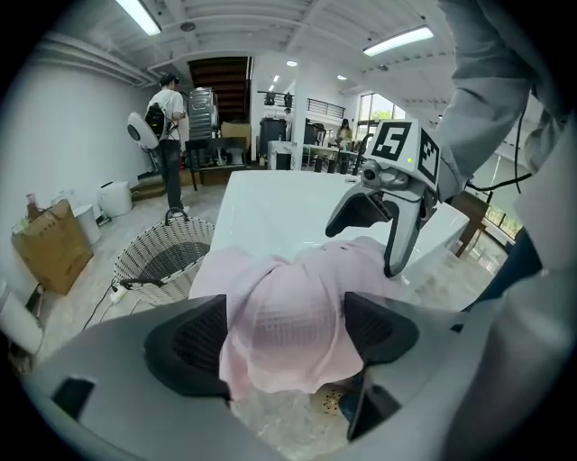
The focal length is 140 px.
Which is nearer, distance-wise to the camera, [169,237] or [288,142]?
[169,237]

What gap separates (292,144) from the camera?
2.155 m

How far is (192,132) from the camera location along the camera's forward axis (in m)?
2.035

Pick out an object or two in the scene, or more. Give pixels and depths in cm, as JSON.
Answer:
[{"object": "basket", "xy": [166, 259], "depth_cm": 53.5}]

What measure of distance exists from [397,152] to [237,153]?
311.2 cm

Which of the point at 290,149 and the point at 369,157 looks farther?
the point at 290,149

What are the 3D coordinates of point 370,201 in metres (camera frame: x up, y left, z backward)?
(0.045, -0.127, -0.192)

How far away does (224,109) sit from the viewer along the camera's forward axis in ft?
9.191

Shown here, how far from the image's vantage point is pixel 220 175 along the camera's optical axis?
2.421m

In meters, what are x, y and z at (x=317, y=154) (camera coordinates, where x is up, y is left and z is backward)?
(1.618, -0.623, -2.653)

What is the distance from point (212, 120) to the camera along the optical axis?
2.033 metres

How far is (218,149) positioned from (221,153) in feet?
0.363

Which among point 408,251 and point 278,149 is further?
point 278,149

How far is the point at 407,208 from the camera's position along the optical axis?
0.123 m

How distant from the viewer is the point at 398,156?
0.119 metres

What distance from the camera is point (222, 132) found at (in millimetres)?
2023

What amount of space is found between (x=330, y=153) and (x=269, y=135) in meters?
1.371

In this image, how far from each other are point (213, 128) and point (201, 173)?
38.43 inches
